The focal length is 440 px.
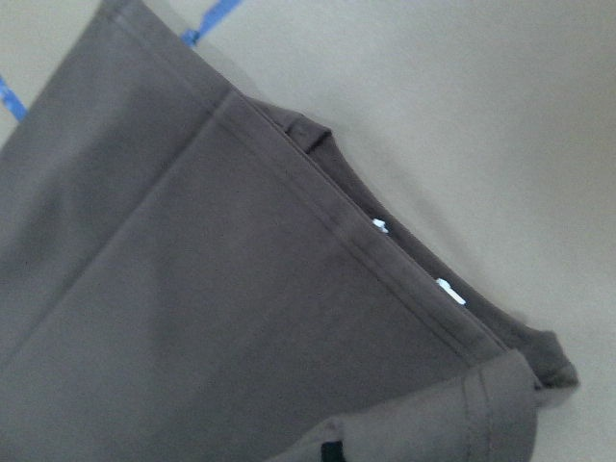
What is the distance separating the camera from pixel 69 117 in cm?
28.7

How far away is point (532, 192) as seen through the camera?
0.247 meters

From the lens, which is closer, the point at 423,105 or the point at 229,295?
the point at 423,105

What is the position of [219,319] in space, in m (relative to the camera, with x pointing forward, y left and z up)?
(0.278, 0.056, -0.056)

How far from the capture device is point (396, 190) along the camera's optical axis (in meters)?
0.259

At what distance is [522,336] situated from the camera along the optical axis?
0.247 meters

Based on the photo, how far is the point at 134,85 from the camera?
10.77 inches

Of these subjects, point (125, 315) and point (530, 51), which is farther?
point (125, 315)

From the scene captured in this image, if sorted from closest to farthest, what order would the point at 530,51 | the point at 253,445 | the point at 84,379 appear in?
1. the point at 530,51
2. the point at 253,445
3. the point at 84,379

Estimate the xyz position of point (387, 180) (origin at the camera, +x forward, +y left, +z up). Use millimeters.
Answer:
(259, -46, 29)

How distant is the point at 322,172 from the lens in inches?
10.24

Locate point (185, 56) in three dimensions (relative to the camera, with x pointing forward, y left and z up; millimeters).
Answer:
(270, 75, 105)

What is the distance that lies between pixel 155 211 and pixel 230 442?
155mm

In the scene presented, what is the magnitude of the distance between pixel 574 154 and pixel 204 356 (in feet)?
0.808

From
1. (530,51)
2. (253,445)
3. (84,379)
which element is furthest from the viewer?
(84,379)

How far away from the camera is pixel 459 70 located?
0.250 m

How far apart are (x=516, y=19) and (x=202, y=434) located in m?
0.310

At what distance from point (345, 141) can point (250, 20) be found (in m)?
0.093

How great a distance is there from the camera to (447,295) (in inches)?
9.76

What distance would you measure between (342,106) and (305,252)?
0.089 meters

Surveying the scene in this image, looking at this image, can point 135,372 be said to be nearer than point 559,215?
No

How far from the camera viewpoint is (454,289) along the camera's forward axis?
0.251 meters

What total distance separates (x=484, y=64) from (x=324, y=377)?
7.97 inches
